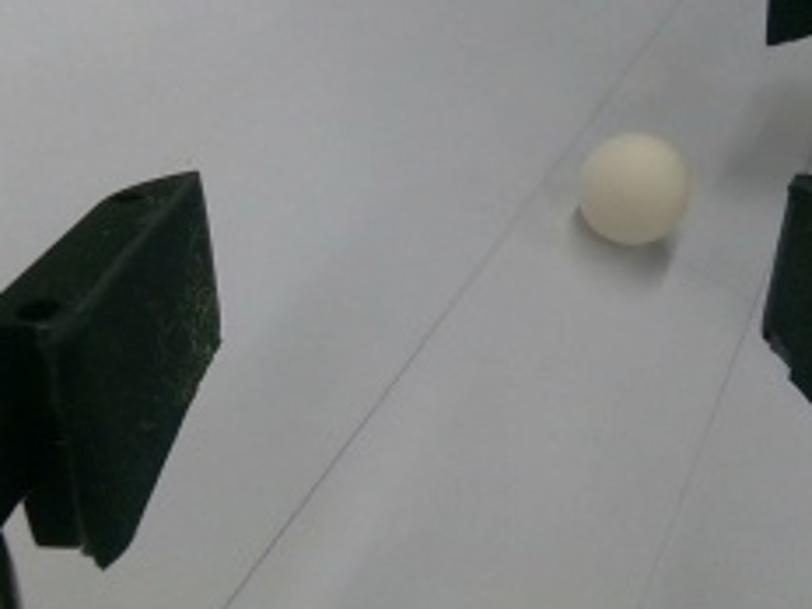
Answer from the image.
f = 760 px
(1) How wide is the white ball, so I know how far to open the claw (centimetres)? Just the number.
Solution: 3.6
